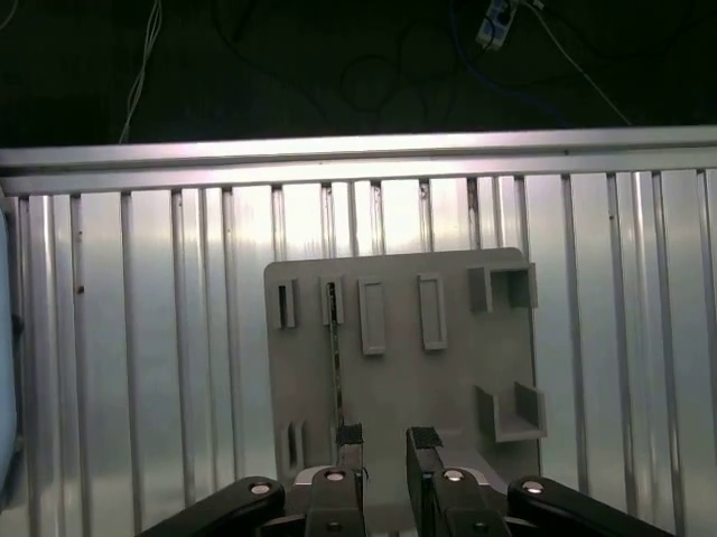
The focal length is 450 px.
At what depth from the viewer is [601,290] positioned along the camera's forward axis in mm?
366

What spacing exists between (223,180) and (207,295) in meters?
0.093

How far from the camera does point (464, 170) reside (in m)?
0.364

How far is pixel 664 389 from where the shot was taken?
0.365 meters

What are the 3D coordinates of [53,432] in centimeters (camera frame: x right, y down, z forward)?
(-23.6, 12.3, 34.2)

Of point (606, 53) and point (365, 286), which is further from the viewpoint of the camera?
point (606, 53)

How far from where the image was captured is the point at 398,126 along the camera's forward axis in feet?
3.875

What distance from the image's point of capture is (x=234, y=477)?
0.347 meters

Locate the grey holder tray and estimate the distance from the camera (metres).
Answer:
(448,382), 0.349 metres

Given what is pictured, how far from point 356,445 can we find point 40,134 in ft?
4.469

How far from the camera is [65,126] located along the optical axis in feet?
3.759

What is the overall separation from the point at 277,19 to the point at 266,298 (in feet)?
3.617

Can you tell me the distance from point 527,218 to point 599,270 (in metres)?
0.075

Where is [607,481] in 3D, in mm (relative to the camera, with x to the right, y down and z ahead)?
(206, 170, 360)

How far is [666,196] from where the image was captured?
0.371 metres

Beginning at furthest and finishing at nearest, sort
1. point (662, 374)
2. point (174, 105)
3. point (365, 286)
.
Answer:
point (174, 105), point (662, 374), point (365, 286)

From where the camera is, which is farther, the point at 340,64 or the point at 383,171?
the point at 340,64

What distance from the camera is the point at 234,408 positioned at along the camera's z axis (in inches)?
13.76
